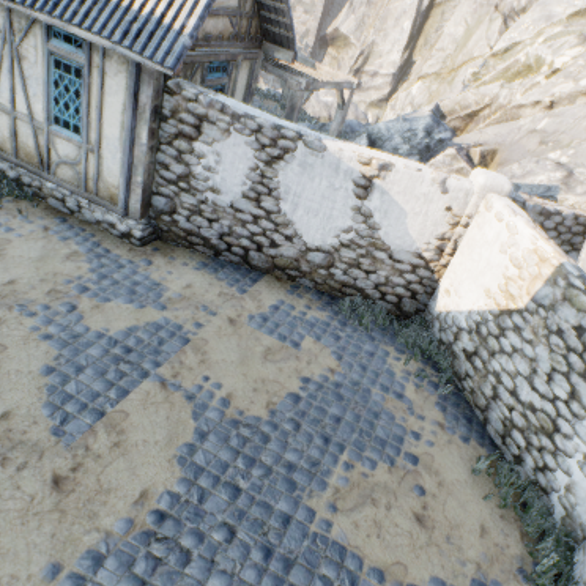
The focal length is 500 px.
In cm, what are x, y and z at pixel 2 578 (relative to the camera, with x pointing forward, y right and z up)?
(467, -273, -271)

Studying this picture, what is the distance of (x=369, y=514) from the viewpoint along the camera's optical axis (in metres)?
6.30

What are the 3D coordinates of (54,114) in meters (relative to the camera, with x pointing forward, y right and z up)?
(9.80, -4.39, 3.26)

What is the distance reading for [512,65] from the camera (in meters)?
19.2

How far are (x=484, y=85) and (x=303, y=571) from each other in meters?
18.6

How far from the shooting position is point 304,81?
12304 millimetres

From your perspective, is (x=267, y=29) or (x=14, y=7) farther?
(x=267, y=29)

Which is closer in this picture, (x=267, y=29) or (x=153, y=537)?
(x=153, y=537)

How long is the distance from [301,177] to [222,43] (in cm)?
343

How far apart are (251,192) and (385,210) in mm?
2552

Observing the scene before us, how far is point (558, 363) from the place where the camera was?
23.5ft

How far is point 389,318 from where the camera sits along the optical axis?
10.2 meters

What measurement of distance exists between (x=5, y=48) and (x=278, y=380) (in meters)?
7.75

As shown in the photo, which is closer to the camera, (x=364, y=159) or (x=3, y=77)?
(x=364, y=159)

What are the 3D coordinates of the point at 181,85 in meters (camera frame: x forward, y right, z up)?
(9.05, -1.88, 3.52)

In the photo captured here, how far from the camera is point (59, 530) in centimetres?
517

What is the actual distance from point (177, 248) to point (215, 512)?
19.8 feet

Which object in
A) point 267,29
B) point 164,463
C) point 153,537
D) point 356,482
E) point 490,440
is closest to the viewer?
point 153,537

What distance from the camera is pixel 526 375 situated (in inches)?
302

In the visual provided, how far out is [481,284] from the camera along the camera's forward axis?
8900mm

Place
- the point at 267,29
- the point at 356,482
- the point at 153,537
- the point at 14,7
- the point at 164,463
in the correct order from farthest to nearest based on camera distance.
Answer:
1. the point at 267,29
2. the point at 14,7
3. the point at 356,482
4. the point at 164,463
5. the point at 153,537

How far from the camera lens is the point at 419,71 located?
33.0m

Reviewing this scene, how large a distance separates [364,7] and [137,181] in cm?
3435
